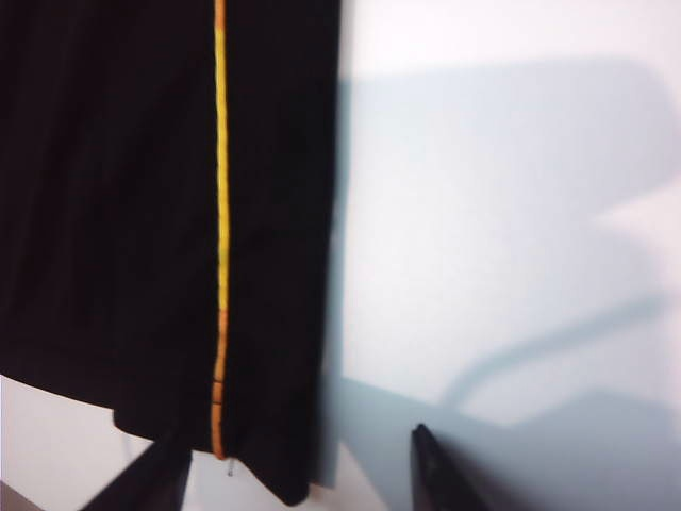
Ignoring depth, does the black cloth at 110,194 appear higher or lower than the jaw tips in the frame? higher
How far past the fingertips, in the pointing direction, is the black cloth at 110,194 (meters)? 0.090 meters
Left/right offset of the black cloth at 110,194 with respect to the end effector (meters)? 0.075 meters left
